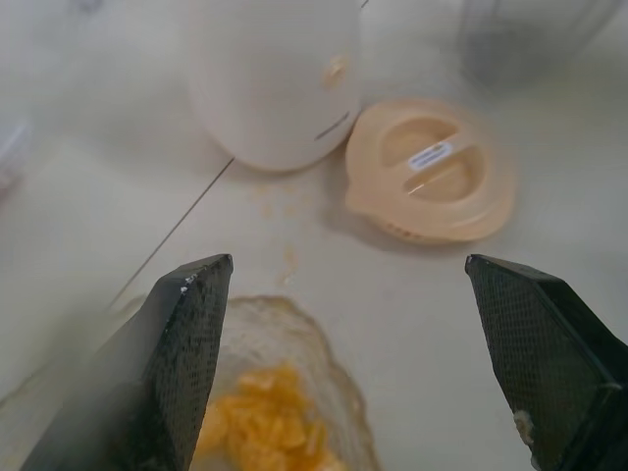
Say how much deeper the point at <409, 198> sits than the point at <281, 404>. I'd say 56 millimetres.
What is the direct line distance between the point at <409, 198> and the point at <537, 300>? My estimate is 199 millimetres.
What depth would a depth sensor at the camera report for the point at <537, 300>? 70 millimetres.
how far between the point at <300, 157> and the point at <186, 229> About 99 millimetres, straight-line.
Tell me which of the point at <526, 432> and the point at <331, 49> is more distant from the lens. Probably the point at <331, 49>.
